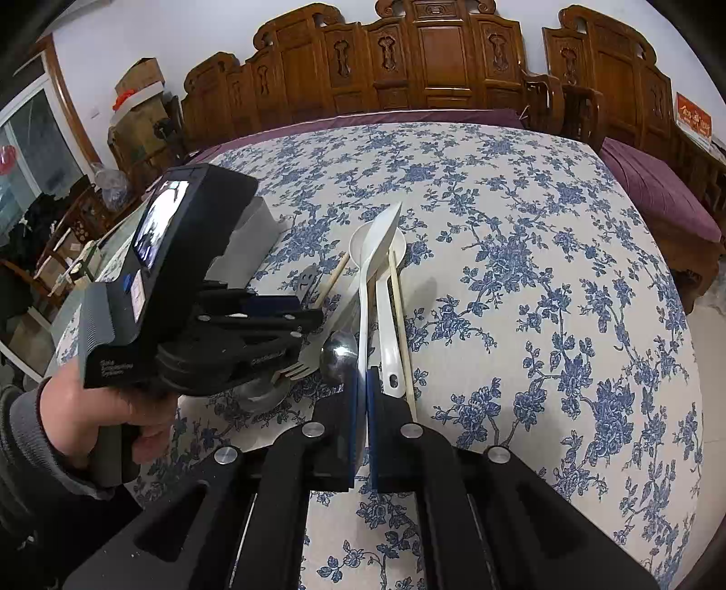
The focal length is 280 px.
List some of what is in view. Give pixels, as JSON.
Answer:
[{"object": "large white rice spoon", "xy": [377, 254]}]

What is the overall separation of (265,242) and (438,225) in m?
0.202

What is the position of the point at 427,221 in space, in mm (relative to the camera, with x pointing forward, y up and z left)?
(301, 96, -75)

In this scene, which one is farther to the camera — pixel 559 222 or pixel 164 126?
pixel 164 126

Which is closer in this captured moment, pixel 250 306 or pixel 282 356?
pixel 282 356

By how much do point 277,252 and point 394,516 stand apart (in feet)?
0.969

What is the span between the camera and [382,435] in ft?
0.261

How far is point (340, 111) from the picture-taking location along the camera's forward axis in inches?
43.44

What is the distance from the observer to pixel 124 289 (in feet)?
0.345

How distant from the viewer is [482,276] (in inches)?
9.39

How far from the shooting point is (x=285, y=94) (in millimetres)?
1121

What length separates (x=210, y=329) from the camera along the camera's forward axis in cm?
12.9

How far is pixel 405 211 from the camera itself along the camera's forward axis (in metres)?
0.319

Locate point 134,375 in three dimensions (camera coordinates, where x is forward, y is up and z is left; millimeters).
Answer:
(90, -30, 100)

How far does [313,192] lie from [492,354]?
34.1 centimetres

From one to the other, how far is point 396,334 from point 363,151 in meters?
0.405

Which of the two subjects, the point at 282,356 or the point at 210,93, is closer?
the point at 282,356

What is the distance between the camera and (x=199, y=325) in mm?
127
